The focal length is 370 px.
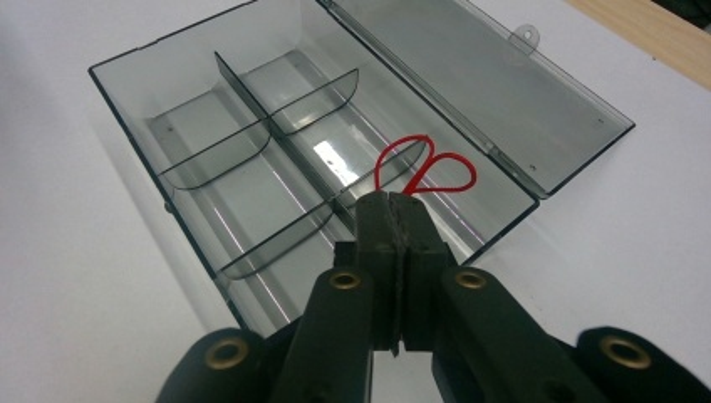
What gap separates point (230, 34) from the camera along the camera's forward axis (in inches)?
8.32

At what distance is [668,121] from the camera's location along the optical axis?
0.752ft

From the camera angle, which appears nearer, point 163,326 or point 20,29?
point 163,326

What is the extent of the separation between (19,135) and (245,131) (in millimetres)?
141

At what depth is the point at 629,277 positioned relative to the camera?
18.3cm

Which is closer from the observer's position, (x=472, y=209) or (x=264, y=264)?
(x=264, y=264)

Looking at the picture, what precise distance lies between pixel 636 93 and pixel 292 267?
0.249m

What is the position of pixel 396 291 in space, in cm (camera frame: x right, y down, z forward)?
(0.9, 2.0, 8.0)

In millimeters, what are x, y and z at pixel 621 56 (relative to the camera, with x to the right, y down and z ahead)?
(188, -102, 256)

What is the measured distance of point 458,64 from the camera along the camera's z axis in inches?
9.68

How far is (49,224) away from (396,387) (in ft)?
0.631

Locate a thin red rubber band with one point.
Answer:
(428,172)

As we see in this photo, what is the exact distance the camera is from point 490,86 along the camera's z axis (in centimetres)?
23.7

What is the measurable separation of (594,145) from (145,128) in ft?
0.887

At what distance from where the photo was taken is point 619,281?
0.182 metres

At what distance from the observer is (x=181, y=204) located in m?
0.195

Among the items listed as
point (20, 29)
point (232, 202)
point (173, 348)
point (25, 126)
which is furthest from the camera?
point (20, 29)

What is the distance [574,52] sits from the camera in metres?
0.256
